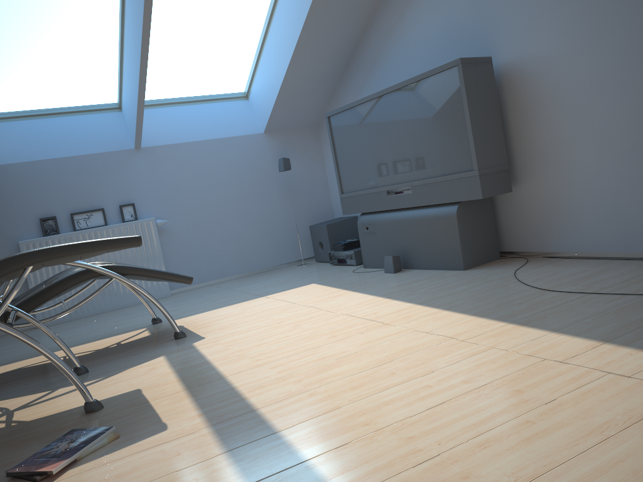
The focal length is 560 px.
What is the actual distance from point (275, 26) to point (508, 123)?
255cm

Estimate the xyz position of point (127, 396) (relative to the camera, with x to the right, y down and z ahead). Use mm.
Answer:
(-858, 689, 2460)

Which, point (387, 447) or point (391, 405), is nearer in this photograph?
point (387, 447)

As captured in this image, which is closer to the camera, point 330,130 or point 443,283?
point 443,283

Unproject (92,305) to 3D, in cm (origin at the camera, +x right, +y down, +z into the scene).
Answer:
(-214, 60, 520)

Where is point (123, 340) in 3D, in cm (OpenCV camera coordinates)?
(-133, 67, 375)

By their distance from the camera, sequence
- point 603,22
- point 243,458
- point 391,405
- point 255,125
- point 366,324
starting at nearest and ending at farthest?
point 243,458, point 391,405, point 366,324, point 603,22, point 255,125

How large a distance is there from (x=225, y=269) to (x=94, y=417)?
367 centimetres

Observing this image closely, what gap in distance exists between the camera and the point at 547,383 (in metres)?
1.77

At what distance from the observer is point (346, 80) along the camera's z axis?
572 centimetres

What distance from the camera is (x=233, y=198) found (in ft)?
19.6

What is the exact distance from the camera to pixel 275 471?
1.52 metres

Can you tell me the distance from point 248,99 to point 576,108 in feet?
12.5

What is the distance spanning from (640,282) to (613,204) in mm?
762

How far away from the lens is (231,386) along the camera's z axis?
2.33m

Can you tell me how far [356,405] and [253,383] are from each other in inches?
23.5

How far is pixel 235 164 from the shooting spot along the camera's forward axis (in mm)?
5972

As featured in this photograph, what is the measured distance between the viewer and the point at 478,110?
3774 mm

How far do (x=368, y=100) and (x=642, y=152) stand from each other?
6.95 ft

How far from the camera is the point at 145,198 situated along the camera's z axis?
5.55 metres

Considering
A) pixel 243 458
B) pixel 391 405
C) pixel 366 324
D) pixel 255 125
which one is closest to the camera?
pixel 243 458

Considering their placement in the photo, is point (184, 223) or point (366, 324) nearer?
point (366, 324)

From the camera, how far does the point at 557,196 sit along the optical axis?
12.2 ft
